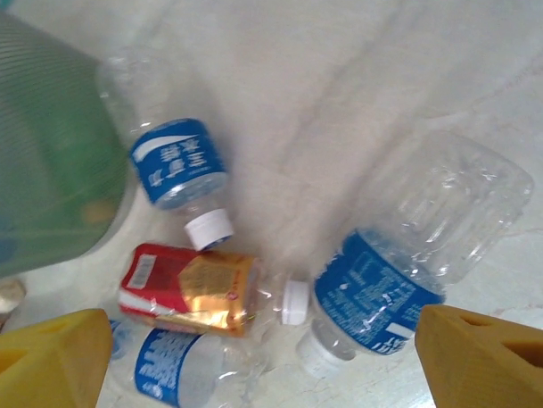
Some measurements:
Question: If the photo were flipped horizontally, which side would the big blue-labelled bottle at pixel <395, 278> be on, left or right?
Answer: left

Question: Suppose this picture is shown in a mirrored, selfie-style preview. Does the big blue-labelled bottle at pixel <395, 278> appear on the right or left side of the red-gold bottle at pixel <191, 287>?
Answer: left

